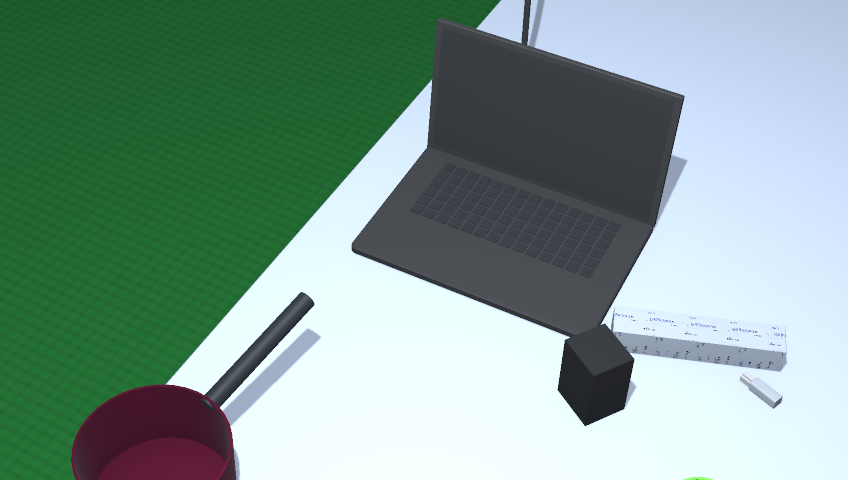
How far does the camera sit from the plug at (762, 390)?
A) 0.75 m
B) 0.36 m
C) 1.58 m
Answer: C) 1.58 m
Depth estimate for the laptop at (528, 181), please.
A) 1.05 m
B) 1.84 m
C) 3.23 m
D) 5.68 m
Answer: B) 1.84 m
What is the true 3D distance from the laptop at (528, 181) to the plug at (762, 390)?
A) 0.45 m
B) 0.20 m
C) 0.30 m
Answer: A) 0.45 m
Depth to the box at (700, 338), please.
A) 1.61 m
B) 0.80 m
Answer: A) 1.61 m
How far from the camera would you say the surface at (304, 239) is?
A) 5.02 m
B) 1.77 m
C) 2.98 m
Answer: B) 1.77 m
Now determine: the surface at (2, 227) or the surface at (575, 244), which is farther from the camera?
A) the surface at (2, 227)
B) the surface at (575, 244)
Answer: A) the surface at (2, 227)
